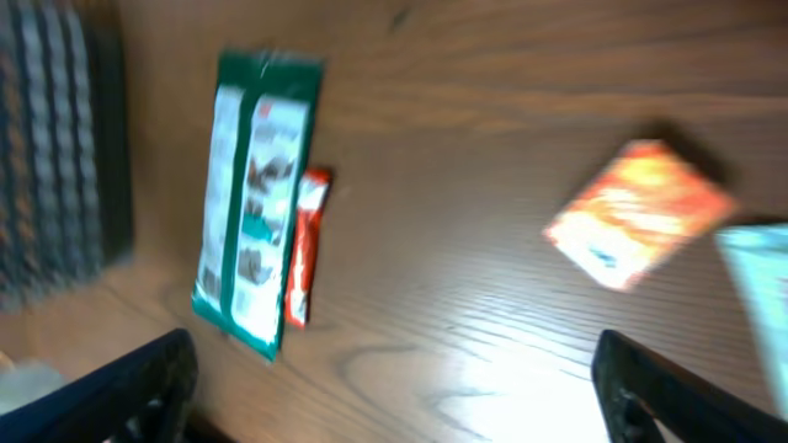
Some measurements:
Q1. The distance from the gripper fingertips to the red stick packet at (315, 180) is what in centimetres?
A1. 27.7 cm.

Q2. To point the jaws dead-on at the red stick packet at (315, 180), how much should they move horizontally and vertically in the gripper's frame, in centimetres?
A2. Left: 6.8 cm and down: 4.4 cm.

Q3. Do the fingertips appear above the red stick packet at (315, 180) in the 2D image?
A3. No.

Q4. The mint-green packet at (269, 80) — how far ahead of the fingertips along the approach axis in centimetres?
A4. 32.3 cm.

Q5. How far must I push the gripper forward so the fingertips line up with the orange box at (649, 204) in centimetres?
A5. 12.5 cm.

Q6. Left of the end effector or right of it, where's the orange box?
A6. Right.

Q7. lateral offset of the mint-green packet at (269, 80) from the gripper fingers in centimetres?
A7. Left: 11.7 cm.

